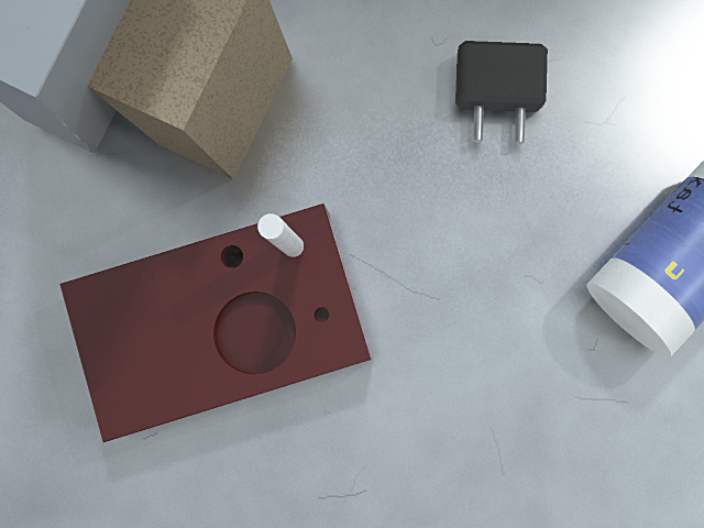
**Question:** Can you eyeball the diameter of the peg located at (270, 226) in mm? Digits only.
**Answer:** 9

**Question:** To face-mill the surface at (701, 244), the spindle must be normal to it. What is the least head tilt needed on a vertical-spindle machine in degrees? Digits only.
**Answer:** 7

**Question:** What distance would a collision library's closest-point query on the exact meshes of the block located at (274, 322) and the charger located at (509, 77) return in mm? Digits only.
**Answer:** 73

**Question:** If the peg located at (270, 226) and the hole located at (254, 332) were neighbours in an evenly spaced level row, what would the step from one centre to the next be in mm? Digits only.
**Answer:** 40

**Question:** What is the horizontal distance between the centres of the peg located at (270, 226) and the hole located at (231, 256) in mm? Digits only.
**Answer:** 27

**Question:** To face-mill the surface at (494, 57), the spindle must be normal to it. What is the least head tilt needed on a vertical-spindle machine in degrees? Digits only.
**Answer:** 0

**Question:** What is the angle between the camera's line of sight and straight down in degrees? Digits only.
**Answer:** 6

